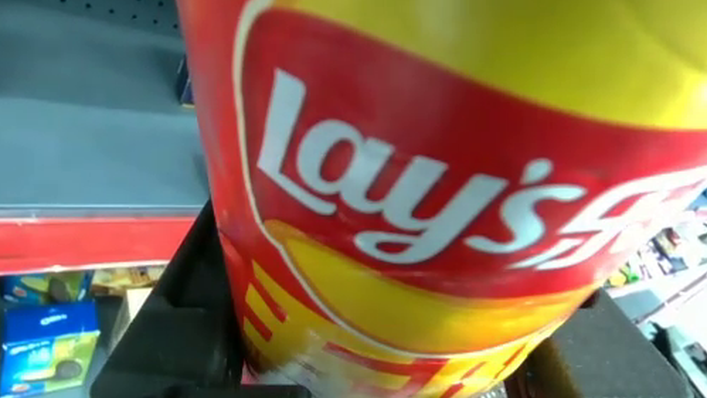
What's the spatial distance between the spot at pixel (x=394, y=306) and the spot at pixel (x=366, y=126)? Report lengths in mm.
27
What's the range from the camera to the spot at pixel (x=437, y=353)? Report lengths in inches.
2.7
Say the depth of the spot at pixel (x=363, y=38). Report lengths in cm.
3.9
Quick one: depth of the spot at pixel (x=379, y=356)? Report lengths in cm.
7.0
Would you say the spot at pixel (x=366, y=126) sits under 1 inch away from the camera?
No.
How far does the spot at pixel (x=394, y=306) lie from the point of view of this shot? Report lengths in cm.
6.1
